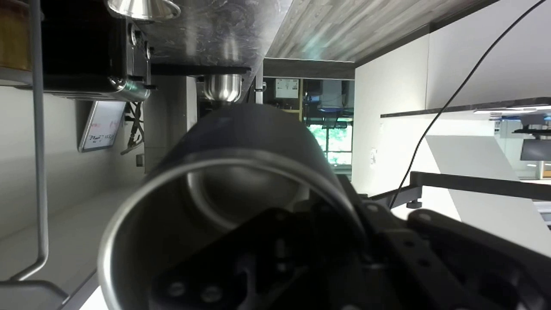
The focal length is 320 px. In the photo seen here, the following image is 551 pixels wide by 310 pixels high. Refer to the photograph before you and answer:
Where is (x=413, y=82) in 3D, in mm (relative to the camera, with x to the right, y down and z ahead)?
(1499, -801, 3431)

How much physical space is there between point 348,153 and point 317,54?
174.6 centimetres

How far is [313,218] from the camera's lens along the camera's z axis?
0.12 m

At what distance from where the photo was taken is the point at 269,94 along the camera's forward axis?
5574 mm

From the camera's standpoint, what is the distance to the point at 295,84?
17.866 feet

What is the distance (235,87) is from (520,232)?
8.958 feet

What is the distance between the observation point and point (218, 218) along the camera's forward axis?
0.642 feet

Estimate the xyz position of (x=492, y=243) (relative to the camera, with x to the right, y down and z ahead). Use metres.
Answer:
(0.072, 0.029, 0.105)

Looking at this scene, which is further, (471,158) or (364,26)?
(364,26)

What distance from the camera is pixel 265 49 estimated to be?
102.3cm

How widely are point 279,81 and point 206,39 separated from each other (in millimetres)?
4672

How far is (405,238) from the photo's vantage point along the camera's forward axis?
0.10m

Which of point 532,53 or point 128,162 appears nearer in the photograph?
point 128,162

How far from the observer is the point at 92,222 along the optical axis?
0.76 m

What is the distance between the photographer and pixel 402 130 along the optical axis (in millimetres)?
3573

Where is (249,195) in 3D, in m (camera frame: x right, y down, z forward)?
(-0.017, 0.025, 0.200)

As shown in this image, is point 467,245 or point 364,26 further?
point 364,26

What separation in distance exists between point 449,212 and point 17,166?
306.2 cm

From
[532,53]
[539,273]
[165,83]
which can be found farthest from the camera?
[532,53]

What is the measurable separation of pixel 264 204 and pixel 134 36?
0.70m

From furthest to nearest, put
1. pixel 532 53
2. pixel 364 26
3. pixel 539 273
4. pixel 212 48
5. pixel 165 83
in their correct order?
pixel 364 26
pixel 532 53
pixel 165 83
pixel 212 48
pixel 539 273

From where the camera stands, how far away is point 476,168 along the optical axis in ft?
9.53

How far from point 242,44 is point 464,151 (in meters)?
2.81
